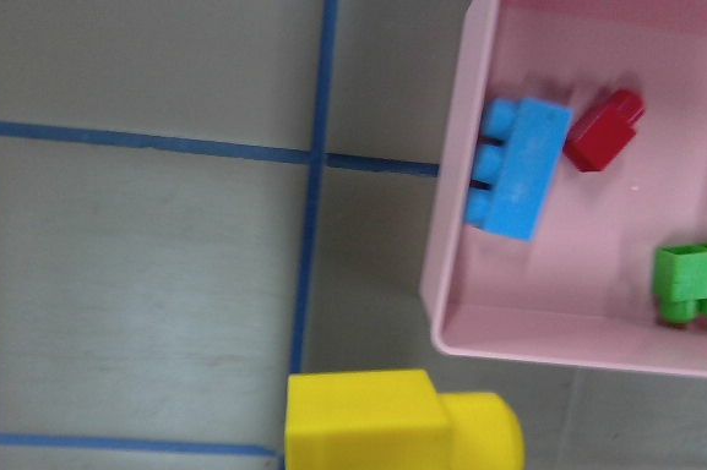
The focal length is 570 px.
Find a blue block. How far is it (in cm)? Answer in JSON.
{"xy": [528, 129], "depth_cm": 40.4}
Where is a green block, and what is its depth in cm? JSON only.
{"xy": [697, 278], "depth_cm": 44.0}
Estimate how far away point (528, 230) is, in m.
0.42
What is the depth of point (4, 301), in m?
0.43
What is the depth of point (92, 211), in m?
0.42
